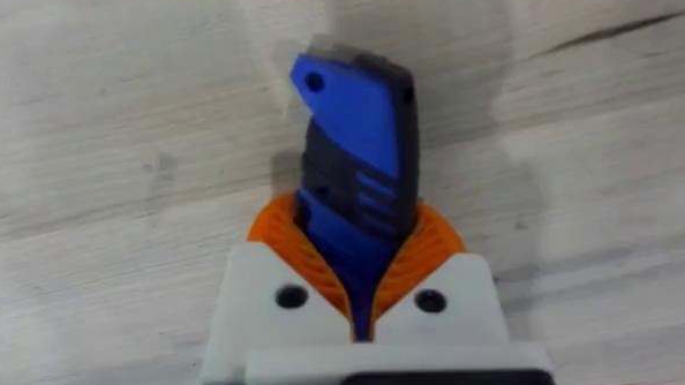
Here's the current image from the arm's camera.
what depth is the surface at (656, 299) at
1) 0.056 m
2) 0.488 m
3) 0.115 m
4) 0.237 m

4)

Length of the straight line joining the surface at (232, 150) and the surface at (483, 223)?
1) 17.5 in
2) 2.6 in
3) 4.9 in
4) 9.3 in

3)

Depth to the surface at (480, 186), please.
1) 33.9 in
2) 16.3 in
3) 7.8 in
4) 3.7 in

3)

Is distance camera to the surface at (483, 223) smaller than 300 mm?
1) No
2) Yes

2)

